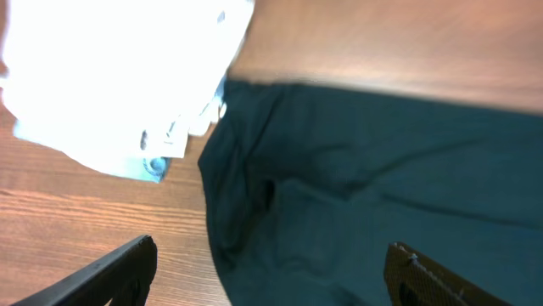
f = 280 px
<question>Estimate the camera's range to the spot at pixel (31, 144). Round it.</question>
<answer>It's 43 centimeters away.</answer>
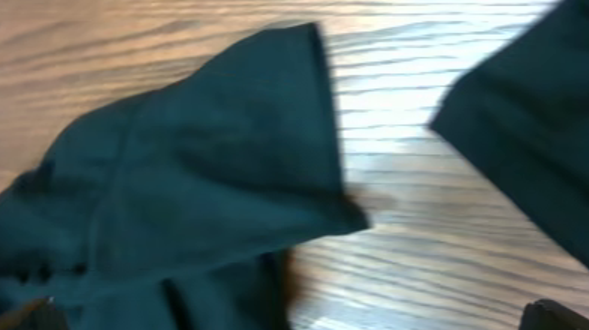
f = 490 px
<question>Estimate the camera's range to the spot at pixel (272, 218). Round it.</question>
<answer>It's 27 centimeters away.</answer>
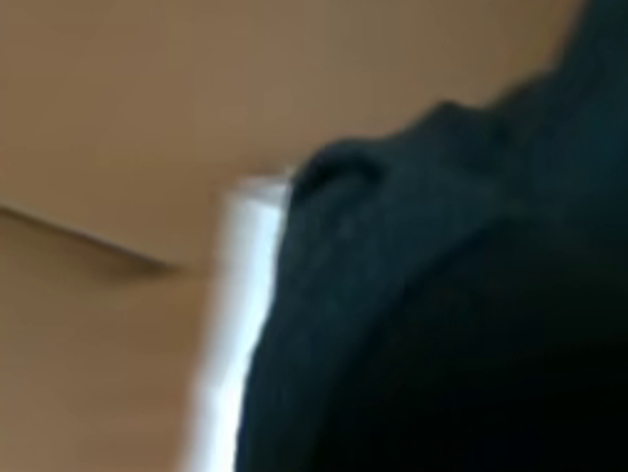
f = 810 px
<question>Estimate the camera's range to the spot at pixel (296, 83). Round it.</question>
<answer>It's 36 centimeters away.</answer>
